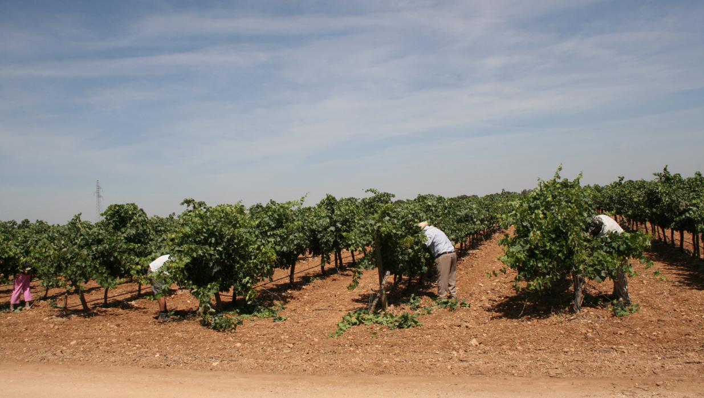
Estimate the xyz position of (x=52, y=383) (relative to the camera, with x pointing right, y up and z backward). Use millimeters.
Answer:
(-4230, -2601, -6230)

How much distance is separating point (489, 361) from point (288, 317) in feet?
16.2

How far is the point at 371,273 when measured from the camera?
15352 mm

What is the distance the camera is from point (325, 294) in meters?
12.8

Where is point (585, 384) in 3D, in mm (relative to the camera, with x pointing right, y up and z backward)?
(2774, -2195, -5242)

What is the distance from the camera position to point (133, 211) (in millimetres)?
12664

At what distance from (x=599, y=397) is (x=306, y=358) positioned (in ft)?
12.9

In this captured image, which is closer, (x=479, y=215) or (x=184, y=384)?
(x=184, y=384)

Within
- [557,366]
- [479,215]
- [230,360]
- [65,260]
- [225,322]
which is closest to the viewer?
[557,366]

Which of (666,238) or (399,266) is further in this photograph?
(666,238)

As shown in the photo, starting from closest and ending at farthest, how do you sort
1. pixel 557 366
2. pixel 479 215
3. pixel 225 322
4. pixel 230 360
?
pixel 557 366, pixel 230 360, pixel 225 322, pixel 479 215

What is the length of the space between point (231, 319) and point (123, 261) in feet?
14.2

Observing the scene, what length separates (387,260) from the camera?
981 cm

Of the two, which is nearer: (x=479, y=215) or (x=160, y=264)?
(x=160, y=264)

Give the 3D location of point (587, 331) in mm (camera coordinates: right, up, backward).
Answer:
(3659, -2055, -6848)

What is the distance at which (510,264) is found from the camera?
7.82 meters

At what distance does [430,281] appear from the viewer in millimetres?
12875

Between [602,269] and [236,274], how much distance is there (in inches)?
276

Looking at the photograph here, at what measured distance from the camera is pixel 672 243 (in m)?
17.7

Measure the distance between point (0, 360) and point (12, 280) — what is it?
7.15m

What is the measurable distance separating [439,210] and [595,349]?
315 inches

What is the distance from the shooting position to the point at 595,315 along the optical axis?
24.6ft

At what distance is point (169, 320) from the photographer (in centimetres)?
970
